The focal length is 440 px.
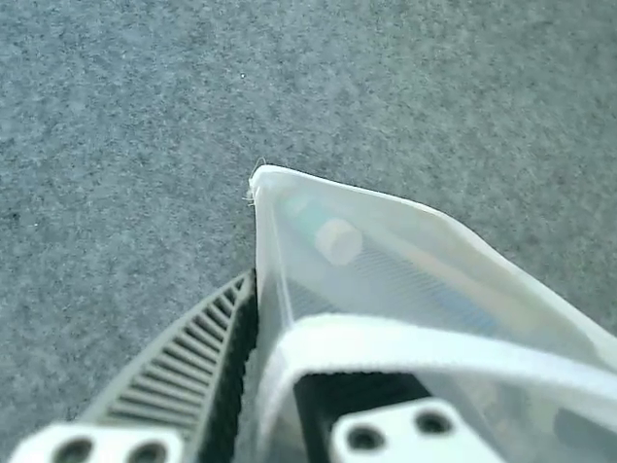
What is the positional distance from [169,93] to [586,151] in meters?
0.271

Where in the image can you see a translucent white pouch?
[405, 281]

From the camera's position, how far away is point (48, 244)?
250 millimetres

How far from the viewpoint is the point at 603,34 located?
1.016 ft

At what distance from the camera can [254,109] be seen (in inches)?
10.97

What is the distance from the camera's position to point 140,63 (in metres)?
0.279

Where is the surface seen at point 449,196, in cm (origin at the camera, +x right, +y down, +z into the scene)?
(8.8, -2.2, 27.6)

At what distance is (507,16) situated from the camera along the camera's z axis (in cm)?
30.8

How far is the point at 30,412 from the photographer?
0.231 meters

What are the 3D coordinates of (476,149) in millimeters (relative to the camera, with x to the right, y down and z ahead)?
(108, -53, 285)

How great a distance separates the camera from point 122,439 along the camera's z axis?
0.072 metres

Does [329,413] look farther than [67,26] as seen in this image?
No

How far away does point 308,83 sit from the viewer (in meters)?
0.285

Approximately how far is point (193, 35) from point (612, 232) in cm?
29.5

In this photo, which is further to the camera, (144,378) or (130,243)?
(130,243)

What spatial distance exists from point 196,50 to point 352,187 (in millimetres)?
134

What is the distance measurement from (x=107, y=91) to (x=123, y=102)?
12mm
